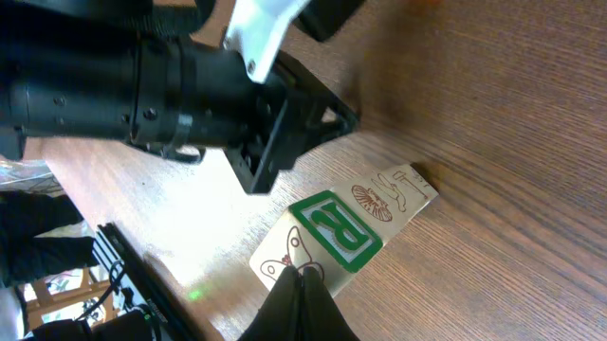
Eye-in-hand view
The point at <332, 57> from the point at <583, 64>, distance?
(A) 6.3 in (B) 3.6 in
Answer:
(A) 6.3 in
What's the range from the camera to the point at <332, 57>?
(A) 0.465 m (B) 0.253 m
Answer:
(B) 0.253 m
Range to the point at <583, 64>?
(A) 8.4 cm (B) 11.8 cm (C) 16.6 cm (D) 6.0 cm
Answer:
(C) 16.6 cm
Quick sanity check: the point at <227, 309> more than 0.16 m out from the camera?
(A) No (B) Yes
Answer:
(B) Yes
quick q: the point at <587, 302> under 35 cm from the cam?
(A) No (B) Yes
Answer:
(B) Yes
